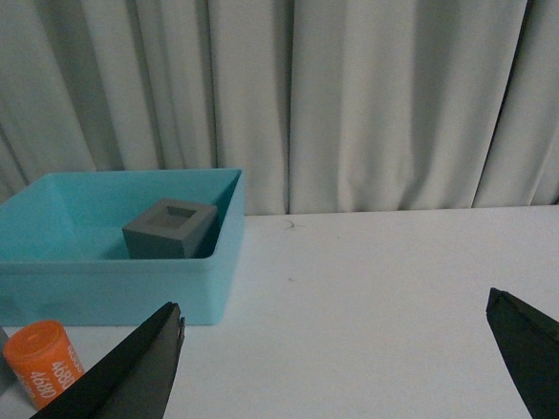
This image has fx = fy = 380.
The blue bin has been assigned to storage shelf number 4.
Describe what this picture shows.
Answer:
A robot gripper's dark fingers are over a white table with a blue open bin holding a grey block, an orange cylinder at the lower left, and a pale curtain behind.
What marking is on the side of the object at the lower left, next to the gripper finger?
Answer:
Pale lettering or symbols
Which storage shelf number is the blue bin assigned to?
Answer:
Shelf number 4
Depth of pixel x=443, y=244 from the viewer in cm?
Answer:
57.9cm
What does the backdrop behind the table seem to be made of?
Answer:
Fabric, like a curtain
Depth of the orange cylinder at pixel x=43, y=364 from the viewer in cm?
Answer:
32.4cm
